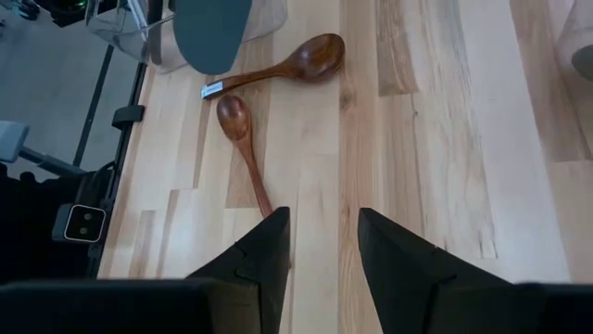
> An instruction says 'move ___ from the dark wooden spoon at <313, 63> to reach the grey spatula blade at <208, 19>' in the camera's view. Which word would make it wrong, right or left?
right
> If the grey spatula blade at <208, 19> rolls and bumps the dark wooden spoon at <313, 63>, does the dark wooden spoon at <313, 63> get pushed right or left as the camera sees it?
right
